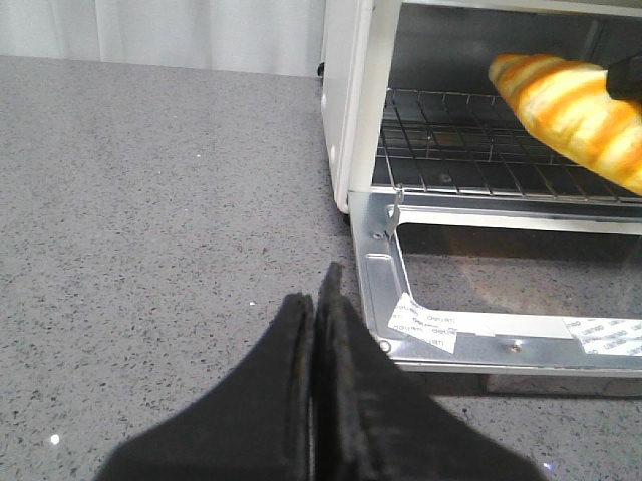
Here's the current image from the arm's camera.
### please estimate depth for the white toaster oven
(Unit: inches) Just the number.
16.0

